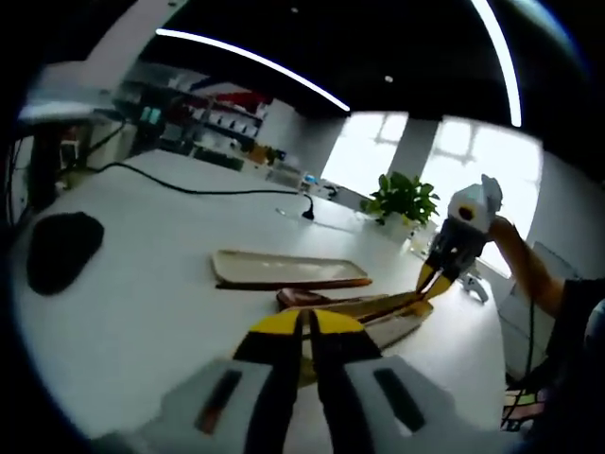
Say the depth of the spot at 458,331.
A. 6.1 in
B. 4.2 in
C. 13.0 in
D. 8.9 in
D.

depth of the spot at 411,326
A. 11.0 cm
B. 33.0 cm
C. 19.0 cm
C.

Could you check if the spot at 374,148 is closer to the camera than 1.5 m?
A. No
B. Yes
A.

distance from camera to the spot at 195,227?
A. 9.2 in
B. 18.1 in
A.

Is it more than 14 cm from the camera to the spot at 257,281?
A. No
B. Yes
B.

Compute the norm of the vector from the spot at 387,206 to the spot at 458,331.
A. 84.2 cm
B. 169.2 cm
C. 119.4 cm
A.

